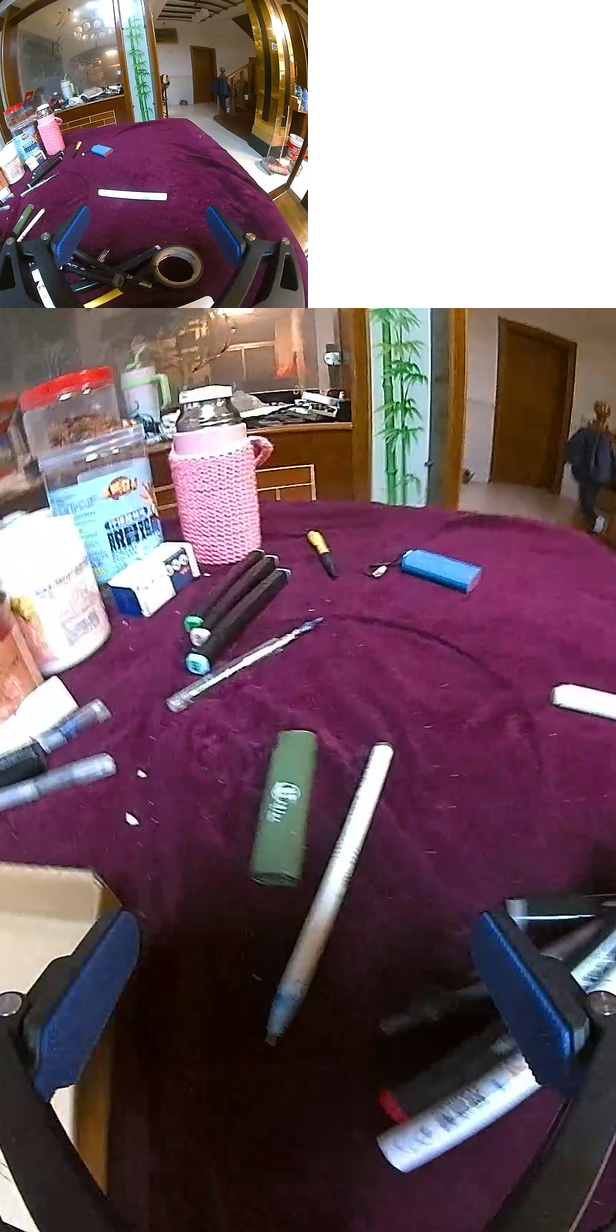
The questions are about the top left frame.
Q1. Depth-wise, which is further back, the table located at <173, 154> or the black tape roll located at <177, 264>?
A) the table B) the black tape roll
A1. A

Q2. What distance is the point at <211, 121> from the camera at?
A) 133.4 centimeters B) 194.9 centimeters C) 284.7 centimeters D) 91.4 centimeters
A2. C

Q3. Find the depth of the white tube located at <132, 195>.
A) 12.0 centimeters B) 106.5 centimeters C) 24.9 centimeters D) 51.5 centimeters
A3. C

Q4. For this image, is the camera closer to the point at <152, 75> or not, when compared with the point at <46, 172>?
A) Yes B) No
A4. B

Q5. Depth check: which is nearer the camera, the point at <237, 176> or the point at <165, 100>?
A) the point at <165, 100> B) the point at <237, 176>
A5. B

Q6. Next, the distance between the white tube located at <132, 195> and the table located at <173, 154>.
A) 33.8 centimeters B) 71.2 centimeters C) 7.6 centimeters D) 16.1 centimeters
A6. D

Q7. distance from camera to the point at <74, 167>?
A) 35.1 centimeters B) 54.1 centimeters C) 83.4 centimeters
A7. A

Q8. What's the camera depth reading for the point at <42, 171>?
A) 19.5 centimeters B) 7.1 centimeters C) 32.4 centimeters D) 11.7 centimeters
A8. C

